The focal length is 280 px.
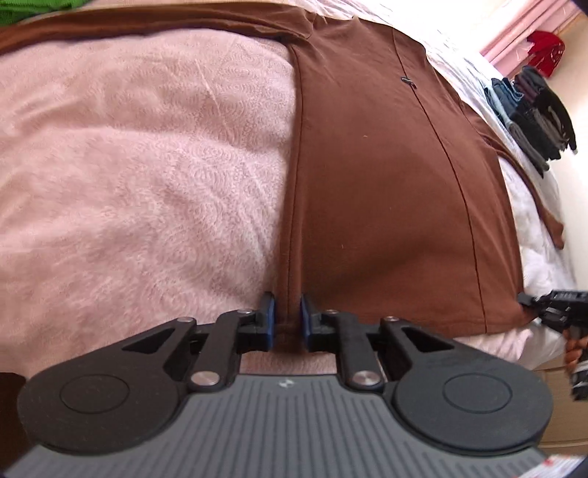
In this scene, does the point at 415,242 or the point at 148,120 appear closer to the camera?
the point at 148,120

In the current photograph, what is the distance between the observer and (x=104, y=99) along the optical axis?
0.17 m

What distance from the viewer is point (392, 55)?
0.41 meters

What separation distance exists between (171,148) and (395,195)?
189mm

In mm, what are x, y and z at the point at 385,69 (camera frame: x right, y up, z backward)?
(161, 269, -367)

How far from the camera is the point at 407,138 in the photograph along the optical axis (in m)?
0.28

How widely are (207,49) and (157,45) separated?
0.06m

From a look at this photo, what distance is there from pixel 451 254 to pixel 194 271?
9.04 inches

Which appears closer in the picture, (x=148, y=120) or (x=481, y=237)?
(x=148, y=120)

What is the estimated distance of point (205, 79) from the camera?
210 mm

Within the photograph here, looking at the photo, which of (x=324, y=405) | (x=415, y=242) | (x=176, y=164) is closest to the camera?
(x=324, y=405)

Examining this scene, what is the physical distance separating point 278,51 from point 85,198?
0.27 metres

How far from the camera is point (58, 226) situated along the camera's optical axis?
126 millimetres

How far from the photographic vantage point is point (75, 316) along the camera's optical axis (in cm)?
11.2

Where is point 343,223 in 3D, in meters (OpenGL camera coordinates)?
(0.042, 0.008, -0.198)

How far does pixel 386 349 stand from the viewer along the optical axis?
8.4 cm

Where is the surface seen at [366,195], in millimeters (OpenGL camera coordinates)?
(65, 32, -218)

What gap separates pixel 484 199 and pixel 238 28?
0.40 metres

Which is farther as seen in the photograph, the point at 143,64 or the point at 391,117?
the point at 391,117

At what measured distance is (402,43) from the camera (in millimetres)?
449

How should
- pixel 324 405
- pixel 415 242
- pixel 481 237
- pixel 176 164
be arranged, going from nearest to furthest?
pixel 324 405
pixel 176 164
pixel 415 242
pixel 481 237

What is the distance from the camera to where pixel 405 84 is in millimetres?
371

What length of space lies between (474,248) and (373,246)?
0.15m
